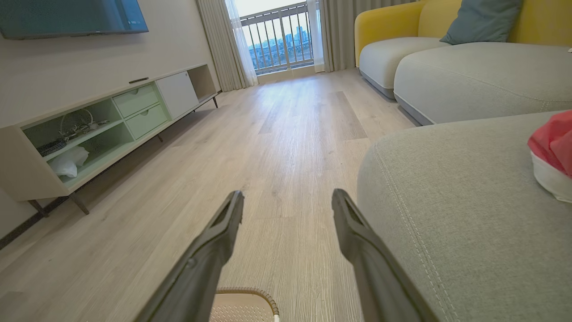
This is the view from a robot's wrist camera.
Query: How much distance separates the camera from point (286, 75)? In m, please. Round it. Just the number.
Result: 3.56
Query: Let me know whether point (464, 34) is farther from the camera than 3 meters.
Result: no
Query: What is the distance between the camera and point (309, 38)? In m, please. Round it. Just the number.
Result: 3.37
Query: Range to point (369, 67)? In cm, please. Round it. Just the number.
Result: 207
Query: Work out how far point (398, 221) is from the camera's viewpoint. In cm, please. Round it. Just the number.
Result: 29
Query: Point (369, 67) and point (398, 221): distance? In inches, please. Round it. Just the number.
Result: 83
